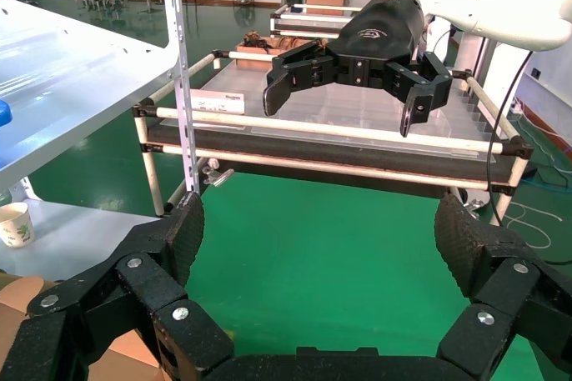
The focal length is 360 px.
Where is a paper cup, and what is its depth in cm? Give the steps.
Location: (7, 218)
Edges: (5, 205), (15, 247)
Size in the image = √((15 − 5)² + (247 − 205)²) = 43 px
Physical size ≈ 9.3 cm
Depth = focal length × physical size / size in the image = 360 × 9.3 / 43 = 77.9 cm
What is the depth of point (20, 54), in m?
0.571
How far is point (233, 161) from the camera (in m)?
1.069
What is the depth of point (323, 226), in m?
0.700
